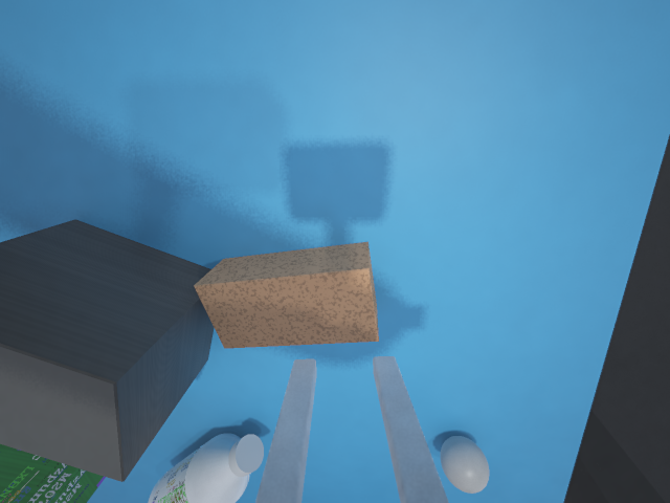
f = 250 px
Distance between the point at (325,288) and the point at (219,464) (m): 0.234
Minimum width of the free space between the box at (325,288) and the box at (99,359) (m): 0.005
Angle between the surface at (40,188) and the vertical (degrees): 90
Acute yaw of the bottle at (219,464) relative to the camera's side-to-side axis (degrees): 48
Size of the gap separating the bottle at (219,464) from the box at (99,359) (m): 0.081
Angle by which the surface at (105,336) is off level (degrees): 90
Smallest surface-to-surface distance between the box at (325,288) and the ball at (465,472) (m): 0.159
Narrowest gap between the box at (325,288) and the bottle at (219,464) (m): 0.134
